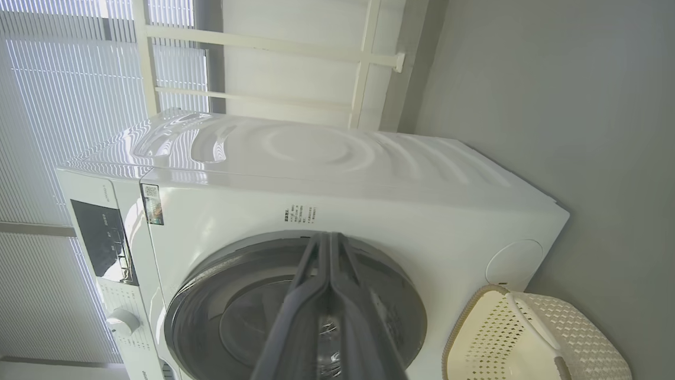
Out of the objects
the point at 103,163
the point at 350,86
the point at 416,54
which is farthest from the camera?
the point at 350,86

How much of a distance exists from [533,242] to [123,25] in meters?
1.515

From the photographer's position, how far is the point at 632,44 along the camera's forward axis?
1.380ft

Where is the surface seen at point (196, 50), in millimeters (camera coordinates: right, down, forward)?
(-548, -542, 1080)

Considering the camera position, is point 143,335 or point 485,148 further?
point 485,148

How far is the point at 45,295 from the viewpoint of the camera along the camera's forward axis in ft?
5.160

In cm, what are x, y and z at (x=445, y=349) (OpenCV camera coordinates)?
(22.2, 32.8, 59.5)

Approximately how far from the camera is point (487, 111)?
2.472 feet

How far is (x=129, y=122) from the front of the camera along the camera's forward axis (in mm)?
1220

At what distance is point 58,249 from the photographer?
1.453 metres

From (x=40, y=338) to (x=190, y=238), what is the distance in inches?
93.85

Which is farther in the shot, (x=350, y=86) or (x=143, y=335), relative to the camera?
(x=350, y=86)

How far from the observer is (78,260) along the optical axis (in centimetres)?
148.5

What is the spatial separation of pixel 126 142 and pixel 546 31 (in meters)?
0.830

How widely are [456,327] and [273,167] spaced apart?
1.532 feet

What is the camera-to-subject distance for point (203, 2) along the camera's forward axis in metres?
0.995

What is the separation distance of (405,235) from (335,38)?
2.964 ft

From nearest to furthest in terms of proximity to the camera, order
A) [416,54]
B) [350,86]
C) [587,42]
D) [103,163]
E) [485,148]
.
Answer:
[103,163] < [587,42] < [485,148] < [416,54] < [350,86]

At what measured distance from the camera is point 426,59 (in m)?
1.023

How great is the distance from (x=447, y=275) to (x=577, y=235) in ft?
0.728

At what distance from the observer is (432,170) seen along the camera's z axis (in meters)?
0.575

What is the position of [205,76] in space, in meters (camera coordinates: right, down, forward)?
(-0.529, -0.456, 1.119)

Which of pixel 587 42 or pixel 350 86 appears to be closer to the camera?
pixel 587 42
